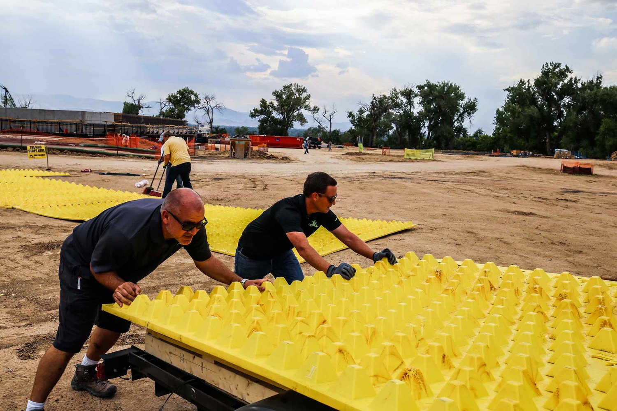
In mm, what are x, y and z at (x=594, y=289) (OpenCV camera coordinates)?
(2189, 647, 3734)

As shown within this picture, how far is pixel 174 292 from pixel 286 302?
317 cm

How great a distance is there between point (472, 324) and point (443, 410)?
1297 millimetres

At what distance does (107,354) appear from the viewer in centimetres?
292

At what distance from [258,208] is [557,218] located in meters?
7.82

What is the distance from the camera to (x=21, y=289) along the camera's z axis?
5828mm

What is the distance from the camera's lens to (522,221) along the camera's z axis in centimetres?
1188

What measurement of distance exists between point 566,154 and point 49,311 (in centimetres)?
5308

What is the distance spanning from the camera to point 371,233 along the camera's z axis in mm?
9148

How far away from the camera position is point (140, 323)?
270cm

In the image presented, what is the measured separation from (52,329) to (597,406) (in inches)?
177

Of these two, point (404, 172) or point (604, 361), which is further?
point (404, 172)

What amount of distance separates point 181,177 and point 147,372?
8881 mm

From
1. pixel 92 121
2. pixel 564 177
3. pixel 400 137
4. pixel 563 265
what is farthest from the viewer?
pixel 400 137

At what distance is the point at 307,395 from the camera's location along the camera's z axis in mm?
1956

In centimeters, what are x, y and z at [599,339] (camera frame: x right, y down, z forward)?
(167, 77, 280)

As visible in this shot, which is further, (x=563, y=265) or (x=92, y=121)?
(x=92, y=121)

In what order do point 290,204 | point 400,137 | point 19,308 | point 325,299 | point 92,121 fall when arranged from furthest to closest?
point 400,137, point 92,121, point 19,308, point 290,204, point 325,299

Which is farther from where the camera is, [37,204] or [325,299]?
[37,204]

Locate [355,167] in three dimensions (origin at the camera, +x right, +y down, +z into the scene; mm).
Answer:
(2958, -2416, 30656)

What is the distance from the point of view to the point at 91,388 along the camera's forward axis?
354 cm

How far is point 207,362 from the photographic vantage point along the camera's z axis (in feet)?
8.10

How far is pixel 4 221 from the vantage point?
9.22 meters
